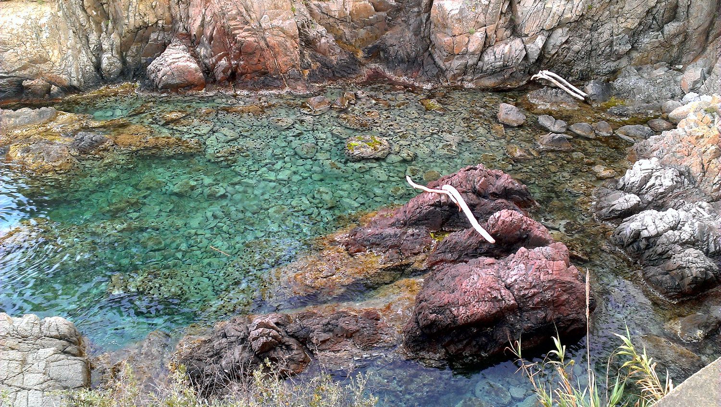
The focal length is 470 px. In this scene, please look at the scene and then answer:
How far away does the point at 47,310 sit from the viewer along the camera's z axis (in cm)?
865

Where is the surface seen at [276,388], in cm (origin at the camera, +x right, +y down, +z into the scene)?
(-103, 228, 581)

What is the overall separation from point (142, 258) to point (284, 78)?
373 inches

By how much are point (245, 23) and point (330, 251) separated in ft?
33.6

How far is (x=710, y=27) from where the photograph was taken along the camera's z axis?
15.9 m

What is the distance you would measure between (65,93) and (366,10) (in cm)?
1116

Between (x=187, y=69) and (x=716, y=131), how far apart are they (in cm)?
1570

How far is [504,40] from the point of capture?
17.0m

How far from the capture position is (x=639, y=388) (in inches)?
280

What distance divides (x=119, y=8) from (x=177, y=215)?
10.1 metres

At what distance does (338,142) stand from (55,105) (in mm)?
9792

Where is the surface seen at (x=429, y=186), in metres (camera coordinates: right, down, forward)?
(1.67, -0.40, 11.36)

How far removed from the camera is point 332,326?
808cm

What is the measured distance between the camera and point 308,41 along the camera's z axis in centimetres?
1755

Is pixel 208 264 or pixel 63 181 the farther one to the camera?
pixel 63 181

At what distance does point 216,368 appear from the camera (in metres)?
7.20

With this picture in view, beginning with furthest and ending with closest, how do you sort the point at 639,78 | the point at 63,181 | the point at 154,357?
the point at 639,78 > the point at 63,181 > the point at 154,357

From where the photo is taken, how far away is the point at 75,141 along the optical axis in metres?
13.5

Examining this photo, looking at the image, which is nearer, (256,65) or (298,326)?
(298,326)

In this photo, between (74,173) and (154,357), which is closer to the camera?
(154,357)

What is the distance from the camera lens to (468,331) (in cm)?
768

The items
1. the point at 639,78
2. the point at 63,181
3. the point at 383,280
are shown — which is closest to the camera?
the point at 383,280

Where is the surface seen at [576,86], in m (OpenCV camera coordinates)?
(7.83, -4.23, 17.14)
